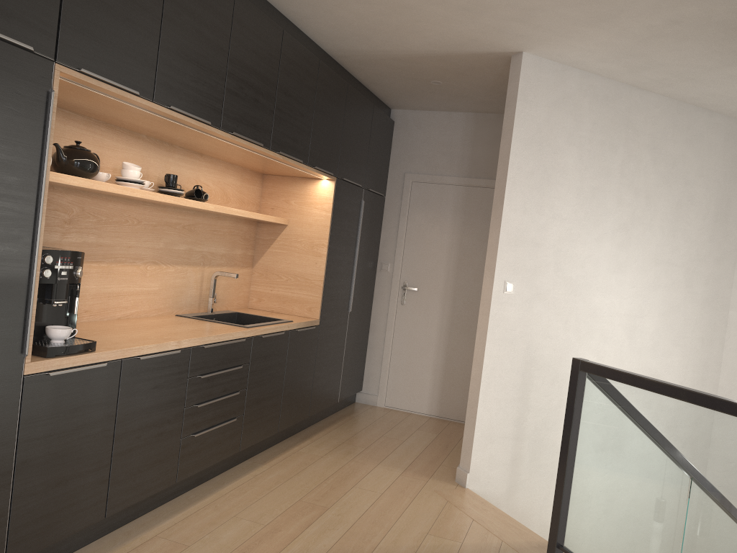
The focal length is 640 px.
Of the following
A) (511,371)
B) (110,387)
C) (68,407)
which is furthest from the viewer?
(511,371)

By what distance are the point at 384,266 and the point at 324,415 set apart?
1.46 metres

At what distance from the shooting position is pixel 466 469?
400 centimetres

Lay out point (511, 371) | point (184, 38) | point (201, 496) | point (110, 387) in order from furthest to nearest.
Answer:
point (511, 371), point (201, 496), point (184, 38), point (110, 387)

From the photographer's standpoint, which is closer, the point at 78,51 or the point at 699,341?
the point at 78,51

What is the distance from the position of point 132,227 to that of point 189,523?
160cm

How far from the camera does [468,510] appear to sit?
11.8 feet

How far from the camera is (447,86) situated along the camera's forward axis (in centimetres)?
482

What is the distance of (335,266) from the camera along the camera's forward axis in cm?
487

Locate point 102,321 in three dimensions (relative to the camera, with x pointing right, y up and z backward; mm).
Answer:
(-1407, -238, -3377)

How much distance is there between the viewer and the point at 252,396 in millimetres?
3854

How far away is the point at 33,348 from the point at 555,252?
304 centimetres

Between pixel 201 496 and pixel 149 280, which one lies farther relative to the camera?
pixel 149 280

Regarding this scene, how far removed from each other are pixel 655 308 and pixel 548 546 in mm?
2201

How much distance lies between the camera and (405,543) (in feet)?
10.1

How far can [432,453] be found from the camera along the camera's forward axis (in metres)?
4.59

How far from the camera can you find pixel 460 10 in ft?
11.0

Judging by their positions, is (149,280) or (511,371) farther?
(511,371)

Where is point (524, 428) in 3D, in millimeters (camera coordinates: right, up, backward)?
(1006, -979, -4123)

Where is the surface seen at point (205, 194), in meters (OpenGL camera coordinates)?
(-0.98, 0.50, -3.84)

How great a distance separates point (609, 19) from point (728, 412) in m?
2.03

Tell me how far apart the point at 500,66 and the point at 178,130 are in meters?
2.18

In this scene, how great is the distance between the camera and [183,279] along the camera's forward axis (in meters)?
4.04
